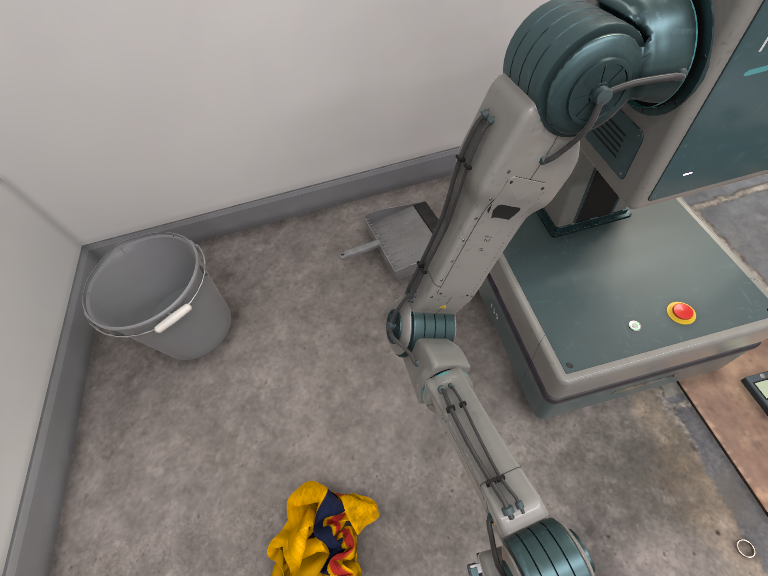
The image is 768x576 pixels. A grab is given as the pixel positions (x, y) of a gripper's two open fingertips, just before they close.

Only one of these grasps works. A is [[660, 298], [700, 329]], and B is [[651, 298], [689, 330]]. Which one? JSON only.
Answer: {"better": "A", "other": "slips"}

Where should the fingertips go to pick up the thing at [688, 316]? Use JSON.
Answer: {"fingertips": [[666, 303], [696, 323]]}

